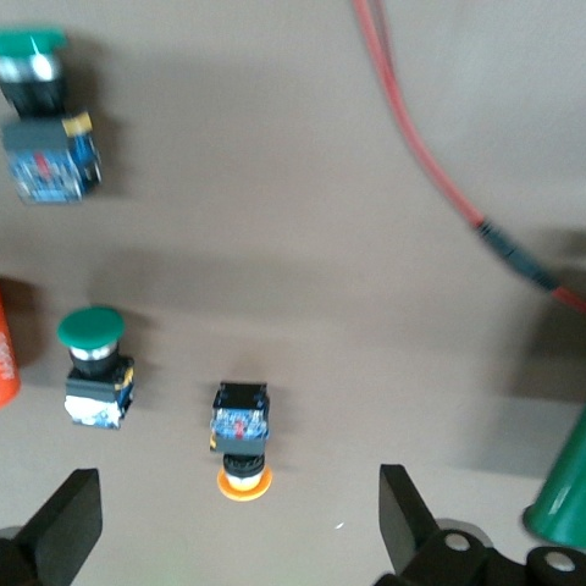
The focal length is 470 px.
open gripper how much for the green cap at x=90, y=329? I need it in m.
About 0.038 meters.
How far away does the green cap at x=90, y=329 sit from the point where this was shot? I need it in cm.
About 28.6 centimeters.
